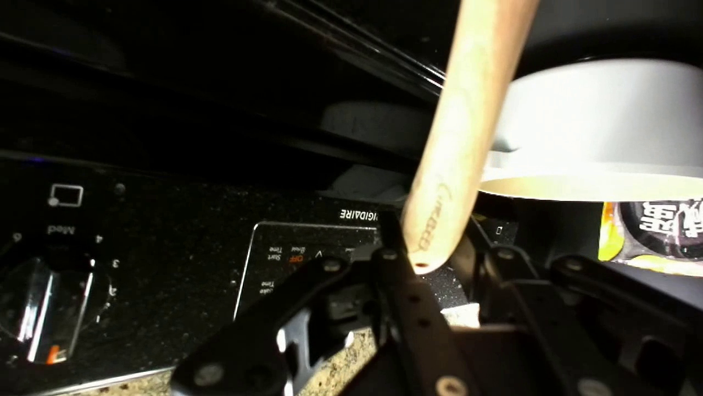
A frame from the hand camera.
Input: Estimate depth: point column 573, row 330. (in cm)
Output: 8.6 cm
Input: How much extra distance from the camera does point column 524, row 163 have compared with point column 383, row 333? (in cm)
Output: 27.4 cm
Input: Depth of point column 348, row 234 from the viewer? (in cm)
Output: 37.7 cm
